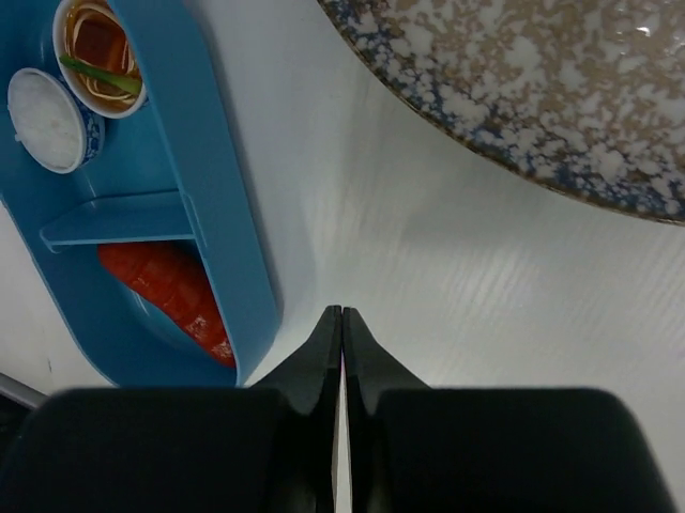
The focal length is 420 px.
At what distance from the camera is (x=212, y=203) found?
159 millimetres

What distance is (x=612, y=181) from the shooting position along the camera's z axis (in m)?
0.120

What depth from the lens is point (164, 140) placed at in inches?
5.42

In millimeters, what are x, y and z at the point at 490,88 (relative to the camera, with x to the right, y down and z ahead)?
(44, -52, 126)

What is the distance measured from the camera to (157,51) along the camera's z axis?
13.4 centimetres

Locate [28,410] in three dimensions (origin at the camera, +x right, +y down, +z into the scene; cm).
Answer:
(-27.6, 13.0, 36.0)

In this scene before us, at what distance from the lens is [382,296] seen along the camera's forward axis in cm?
18.8

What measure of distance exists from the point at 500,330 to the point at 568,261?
0.041 metres

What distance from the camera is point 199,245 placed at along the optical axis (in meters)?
0.155

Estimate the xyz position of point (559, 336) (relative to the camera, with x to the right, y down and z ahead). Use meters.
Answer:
(0.086, 0.030, 0.168)

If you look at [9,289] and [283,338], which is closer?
[283,338]

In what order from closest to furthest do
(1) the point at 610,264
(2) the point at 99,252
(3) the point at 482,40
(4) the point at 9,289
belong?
(3) the point at 482,40 → (1) the point at 610,264 → (2) the point at 99,252 → (4) the point at 9,289

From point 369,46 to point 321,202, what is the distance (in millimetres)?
68

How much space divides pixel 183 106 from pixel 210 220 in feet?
0.134

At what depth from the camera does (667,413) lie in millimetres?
167

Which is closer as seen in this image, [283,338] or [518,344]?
[518,344]

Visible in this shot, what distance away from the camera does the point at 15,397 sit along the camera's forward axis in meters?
0.354

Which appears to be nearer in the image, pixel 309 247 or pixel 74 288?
pixel 309 247

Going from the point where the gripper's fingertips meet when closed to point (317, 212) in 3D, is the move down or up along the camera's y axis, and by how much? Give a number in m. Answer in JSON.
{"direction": "up", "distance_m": 0.040}

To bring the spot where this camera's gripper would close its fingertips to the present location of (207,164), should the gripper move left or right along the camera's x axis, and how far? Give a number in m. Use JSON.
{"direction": "left", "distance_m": 0.050}

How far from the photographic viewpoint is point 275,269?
0.202 m

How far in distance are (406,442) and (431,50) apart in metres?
0.124

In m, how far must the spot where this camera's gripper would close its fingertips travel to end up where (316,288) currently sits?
0.052

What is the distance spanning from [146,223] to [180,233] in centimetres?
2.7

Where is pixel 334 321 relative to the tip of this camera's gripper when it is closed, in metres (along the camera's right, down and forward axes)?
(-0.002, -0.001, -0.022)

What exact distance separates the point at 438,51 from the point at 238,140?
3.57 inches

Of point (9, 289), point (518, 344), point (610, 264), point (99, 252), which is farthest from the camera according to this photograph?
point (9, 289)
